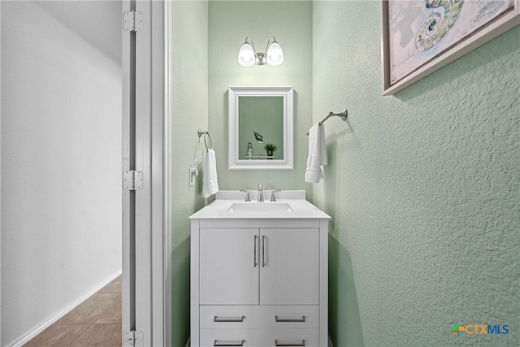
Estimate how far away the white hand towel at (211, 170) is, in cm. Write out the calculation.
Edges: (212, 148), (210, 196)
True size ~ 34.6 cm
Apparent size = sqrt((212 - 210)**2 + (196 - 148)**2) = 48 px
Focal length ~ 240 px
Depth = focal length * true size / apparent size = 240 * 34.6 / 48 = 173.0 cm
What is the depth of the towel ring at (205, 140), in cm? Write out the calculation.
Edges: (206, 130), (206, 149)
True size ~ 14.7 cm
Apparent size = 149 - 130 = 19 px
Depth = focal length * true size / apparent size = 240 * 14.7 / 19 = 185.7 cm
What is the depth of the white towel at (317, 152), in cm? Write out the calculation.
Edges: (318, 122), (313, 183)
True size ~ 38.0 cm
Apparent size = sqrt((318 - 313)**2 + (183 - 122)**2) = 61 px
Depth = focal length * true size / apparent size = 240 * 38.0 / 61 = 149.5 cm
